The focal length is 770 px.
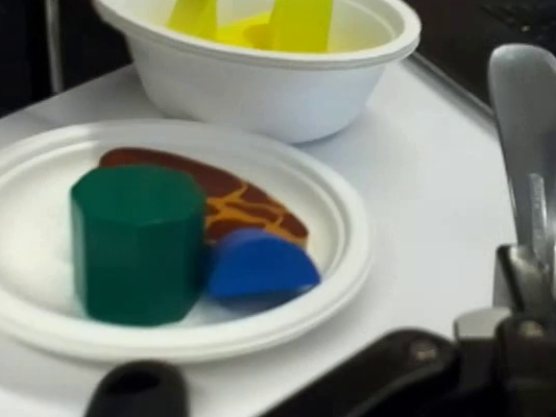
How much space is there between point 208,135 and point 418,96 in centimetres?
16.1

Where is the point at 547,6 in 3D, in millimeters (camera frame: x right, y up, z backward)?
(229, 173, -626)

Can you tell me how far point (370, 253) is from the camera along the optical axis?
0.28 meters

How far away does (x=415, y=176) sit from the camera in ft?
1.21

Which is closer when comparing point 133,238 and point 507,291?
point 507,291

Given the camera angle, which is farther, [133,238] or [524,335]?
[133,238]

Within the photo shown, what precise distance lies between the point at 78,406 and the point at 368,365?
136 millimetres

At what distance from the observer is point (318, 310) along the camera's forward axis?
24.8cm

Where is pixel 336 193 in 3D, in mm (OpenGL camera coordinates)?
(24, 6, -309)

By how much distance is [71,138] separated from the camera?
0.33 meters

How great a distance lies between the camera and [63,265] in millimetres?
278

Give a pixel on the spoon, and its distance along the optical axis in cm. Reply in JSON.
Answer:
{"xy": [528, 136], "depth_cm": 17.3}

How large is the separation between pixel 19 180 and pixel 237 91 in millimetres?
91

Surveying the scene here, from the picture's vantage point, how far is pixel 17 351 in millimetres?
245

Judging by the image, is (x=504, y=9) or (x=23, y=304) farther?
(x=504, y=9)

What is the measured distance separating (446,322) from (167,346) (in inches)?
4.11

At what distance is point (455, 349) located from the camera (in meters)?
0.12

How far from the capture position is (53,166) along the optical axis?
32.0 centimetres
